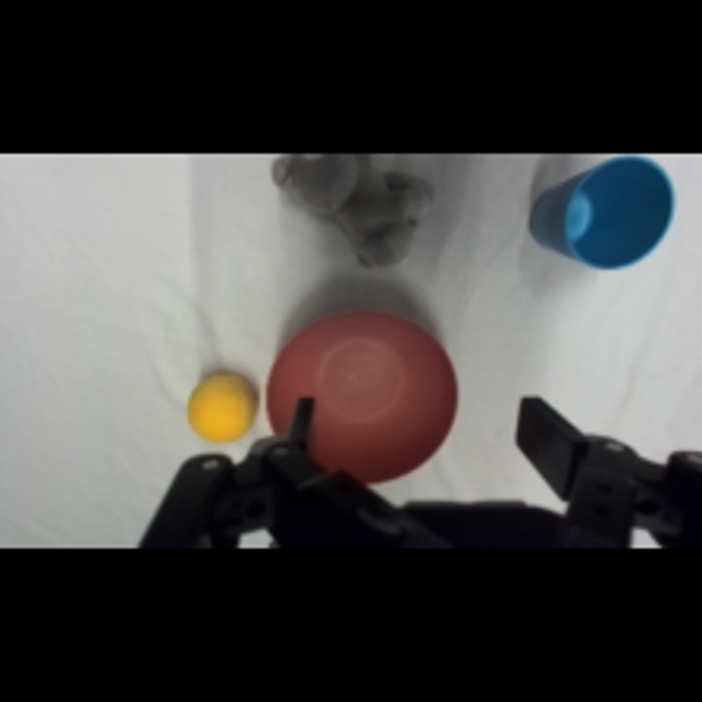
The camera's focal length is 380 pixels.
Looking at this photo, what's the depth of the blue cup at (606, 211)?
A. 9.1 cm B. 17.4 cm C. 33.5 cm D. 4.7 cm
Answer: C. 33.5 cm
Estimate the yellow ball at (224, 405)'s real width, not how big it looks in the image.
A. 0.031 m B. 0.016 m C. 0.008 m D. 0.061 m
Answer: D. 0.061 m
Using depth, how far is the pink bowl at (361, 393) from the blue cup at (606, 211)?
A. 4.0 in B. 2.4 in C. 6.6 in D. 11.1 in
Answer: D. 11.1 in
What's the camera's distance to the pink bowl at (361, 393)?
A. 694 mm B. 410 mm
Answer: B. 410 mm
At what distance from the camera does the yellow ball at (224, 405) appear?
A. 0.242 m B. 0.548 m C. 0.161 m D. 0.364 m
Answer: D. 0.364 m
